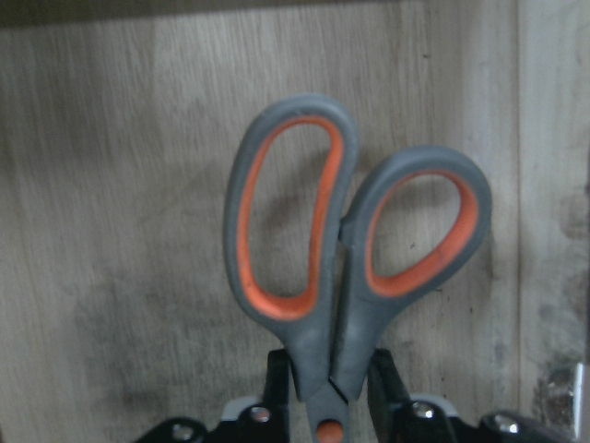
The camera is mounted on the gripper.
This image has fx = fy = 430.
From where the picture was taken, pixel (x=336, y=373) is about one hundred forty-seven millimetres away.
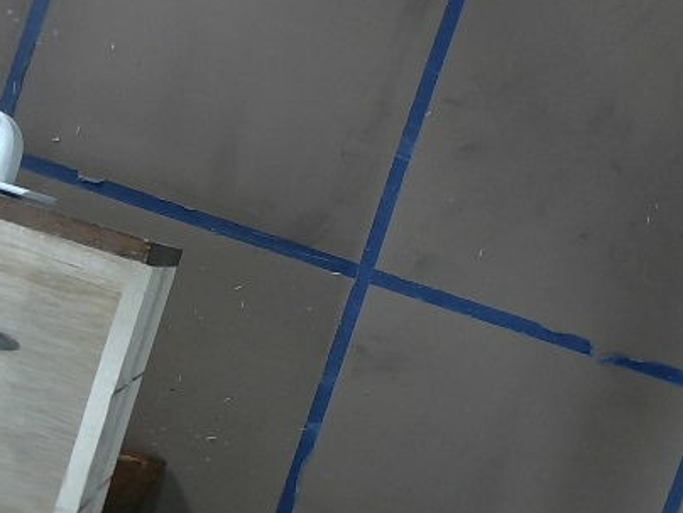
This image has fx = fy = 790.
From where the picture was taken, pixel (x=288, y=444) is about five hundred two millimetres away.
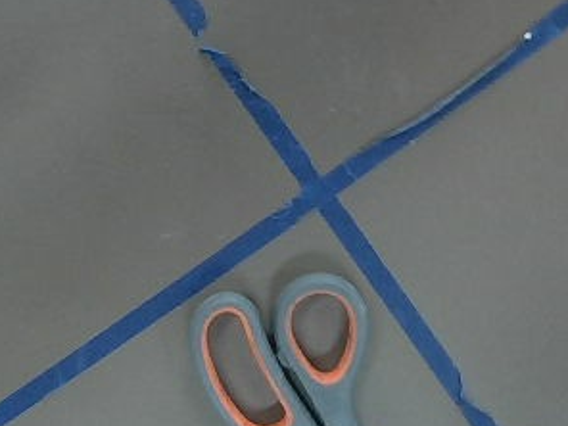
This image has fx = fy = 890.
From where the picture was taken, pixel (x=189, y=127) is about three hundred seventy-five millimetres away.
